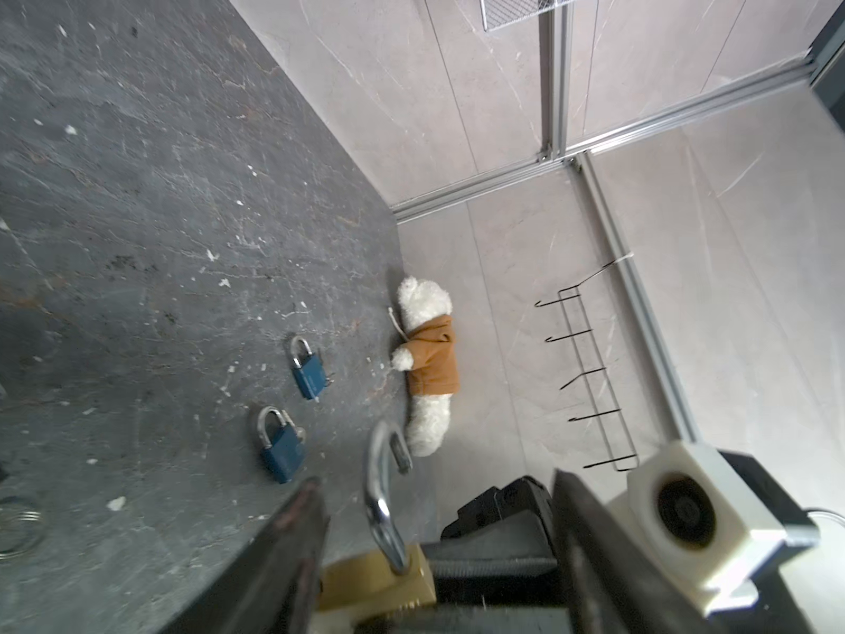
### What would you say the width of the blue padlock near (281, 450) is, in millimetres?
39 millimetres.

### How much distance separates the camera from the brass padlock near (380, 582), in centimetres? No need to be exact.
9 centimetres.

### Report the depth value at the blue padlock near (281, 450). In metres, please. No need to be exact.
0.32 metres.

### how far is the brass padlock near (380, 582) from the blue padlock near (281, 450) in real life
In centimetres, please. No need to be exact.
26 centimetres.

